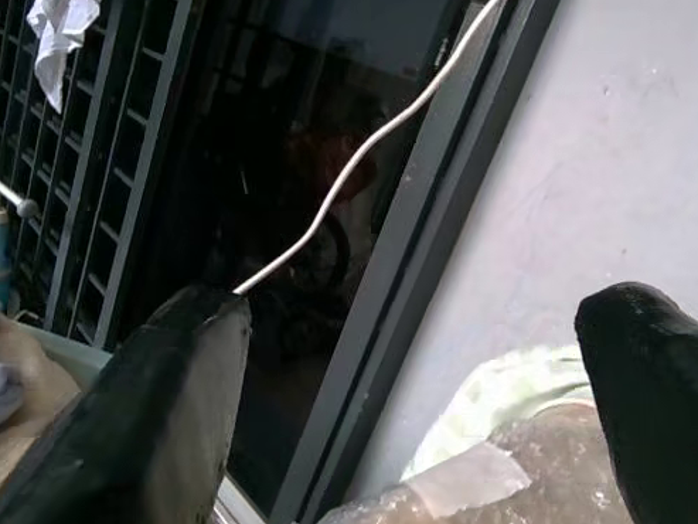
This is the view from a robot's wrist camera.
I need to know which of the point at (649, 373) and the point at (654, 29) is farther from the camera.
The point at (654, 29).
Can you tell me whether the point at (674, 163) or the point at (506, 177) is closer to the camera?
The point at (674, 163).
Of the point at (327, 390) and the point at (157, 414), which is a longer way from the camera?
The point at (327, 390).
How far is the point at (649, 373) from the point at (506, 177) (cm)?
Approximately 68 cm.
the depth at the point at (506, 12) (cm)?
Approximately 67 cm.
I want to know how far the point at (327, 390) is from the point at (654, 29). I need it in cm.
Approximately 61 cm.
